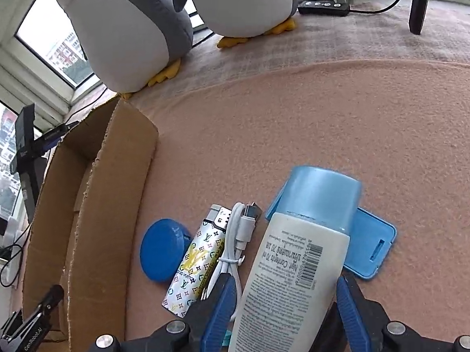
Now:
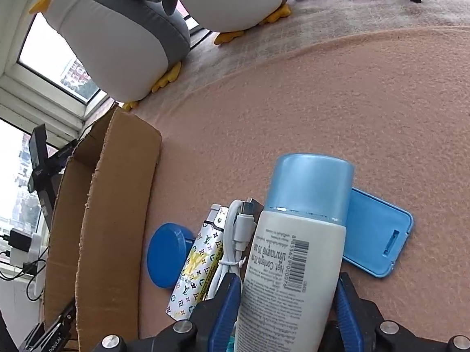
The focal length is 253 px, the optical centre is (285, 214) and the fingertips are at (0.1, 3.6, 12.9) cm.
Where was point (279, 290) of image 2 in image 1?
[291, 286]
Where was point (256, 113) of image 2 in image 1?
[258, 122]
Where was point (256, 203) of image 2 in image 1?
[256, 207]
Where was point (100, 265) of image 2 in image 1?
[93, 255]
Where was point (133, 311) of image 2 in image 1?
[120, 304]
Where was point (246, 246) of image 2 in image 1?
[246, 245]
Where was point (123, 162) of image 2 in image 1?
[122, 154]
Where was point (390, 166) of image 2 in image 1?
[379, 185]
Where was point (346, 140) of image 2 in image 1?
[341, 158]
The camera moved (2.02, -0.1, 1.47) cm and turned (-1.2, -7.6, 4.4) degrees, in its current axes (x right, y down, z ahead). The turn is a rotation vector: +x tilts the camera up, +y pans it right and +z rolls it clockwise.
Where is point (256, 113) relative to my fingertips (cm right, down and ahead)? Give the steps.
Same point in image 1: (258, 122)
Lens distortion: small
Corrected for the turn = (258, 122) rotated by (1.2, 7.6, -4.4) degrees = (284, 118)
Disparity in x = 284 − 256 = 28 px
Pixels from centre = 284 − 285 = -1 px
Depth = (focal length × move right − pixels from centre × move ahead) ÷ disparity = (253 × 2.02 − (-1) × 1.47) ÷ 28 = (511.06 − (-1.47)) ÷ 28 = 512.53 ÷ 28 = 18.3 cm
Right of the camera ≈ -2.2 cm
Down from the camera ≈ -7.8 cm
Offset = (right, down, depth) − fingertips = (-2.2, -7.8, 18.3) − (0.1, 3.6, 12.9) = (-2.3, -11.4, 5.4) cm
If I closed now, would that point be between the fingertips? no
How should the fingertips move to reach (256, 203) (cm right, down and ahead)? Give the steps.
Same point in image 1: (256, 207)
Lens distortion: small
Corrected for the turn = (256, 207) rotated by (1.2, 7.6, -4.4) degrees = (289, 203)
Disparity in x = 289 − 256 = 33 px
Pixels from centre = 289 − 285 = 4 px
Depth = (focal length × move right − pixels from centre × move ahead) ÷ disparity = (253 × 2.02 − 4 × 1.47) ÷ 33 = (511.06 − 5.88) ÷ 33 = 505.18 ÷ 33 = 15.3 cm
Right of the camera = (x − centre x) × depth ÷ focal length = (256 − 285) × 15.3 ÷ 253 = -1.8 cm
Down from the camera = (y − centre y) × depth ÷ focal length = (203 − 214) × 15.3 ÷ 253 = -0.7 cm
Offset = (right, down, depth) − fingertips = (-1.8, -0.7, 15.3) − (0.1, 3.6, 12.9) = (-1.9, -4.3, 2.4) cm
If I closed now, would that point be between the fingertips? no
